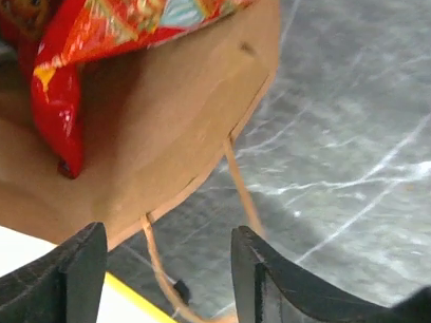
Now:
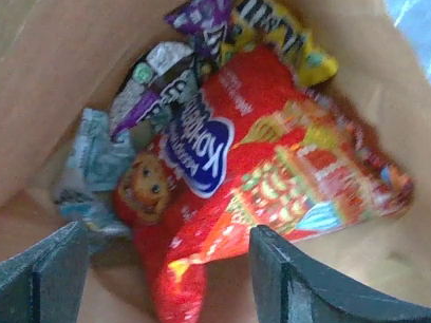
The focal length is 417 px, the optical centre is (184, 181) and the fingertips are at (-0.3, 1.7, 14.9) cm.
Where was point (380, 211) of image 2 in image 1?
out of view
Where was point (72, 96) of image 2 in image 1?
out of view
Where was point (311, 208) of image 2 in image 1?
out of view
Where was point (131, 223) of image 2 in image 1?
[15, 42]
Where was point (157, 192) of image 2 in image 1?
[38, 4]
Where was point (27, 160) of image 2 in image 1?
out of view
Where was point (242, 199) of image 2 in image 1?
out of view
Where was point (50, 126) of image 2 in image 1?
out of view
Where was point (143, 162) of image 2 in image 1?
out of view
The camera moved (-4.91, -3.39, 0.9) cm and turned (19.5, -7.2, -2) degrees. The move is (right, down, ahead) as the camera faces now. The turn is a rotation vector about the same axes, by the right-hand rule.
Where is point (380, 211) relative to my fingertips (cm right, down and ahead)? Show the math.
Match in image 1: out of view, so can't triangulate
Depth by eye ≈ 23.4 cm
Right of the camera = (x - centre x) × depth / focal length = (380 - 184) × 23.4 / 417 = 11.0 cm
Down from the camera = (y - centre y) × depth / focal length = (211 - 181) × 23.4 / 417 = 1.7 cm
Offset = (right, down, depth) - fingertips = (11.0, 1.7, 23.4) - (-0.3, 1.7, 14.9) = (11.3, 0.0, 8.5) cm
Between the fingers? no
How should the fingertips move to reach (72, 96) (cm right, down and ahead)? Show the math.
Match in image 1: out of view, so can't triangulate
Depth by eye ≈ 33.2 cm
Right of the camera = (x - centre x) × depth / focal length = (72 - 184) × 33.2 / 417 = -8.9 cm
Down from the camera = (y - centre y) × depth / focal length = (96 - 181) × 33.2 / 417 = -6.8 cm
Offset = (right, down, depth) - fingertips = (-8.9, -6.8, 33.2) - (-0.3, 1.7, 14.9) = (-8.6, -8.5, 18.3) cm
Between the fingers? no
